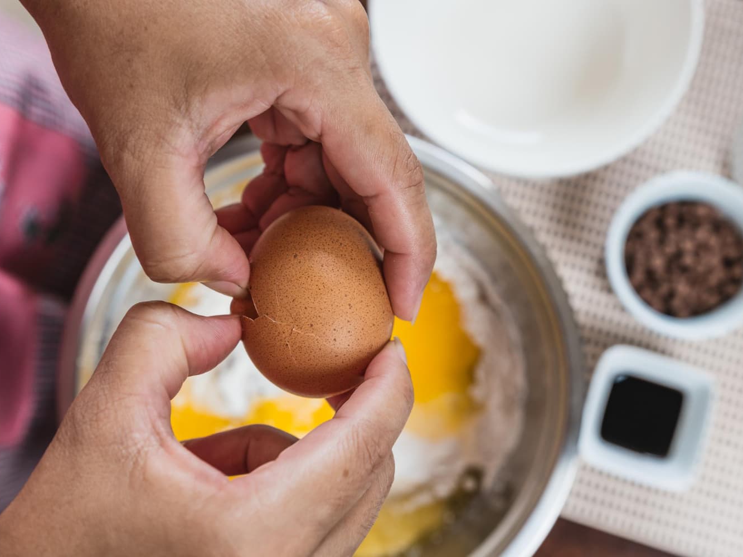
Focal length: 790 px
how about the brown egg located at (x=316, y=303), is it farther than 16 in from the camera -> No
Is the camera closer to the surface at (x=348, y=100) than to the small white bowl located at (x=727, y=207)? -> Yes
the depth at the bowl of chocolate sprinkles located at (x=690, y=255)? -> Estimated at 31.3 cm.
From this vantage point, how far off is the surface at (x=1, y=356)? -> Close to 30.5 cm.
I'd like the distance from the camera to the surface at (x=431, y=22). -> The surface at (x=431, y=22) sits about 32.1 cm away.
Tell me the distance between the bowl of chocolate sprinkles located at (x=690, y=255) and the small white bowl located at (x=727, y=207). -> roughly 2.4 cm
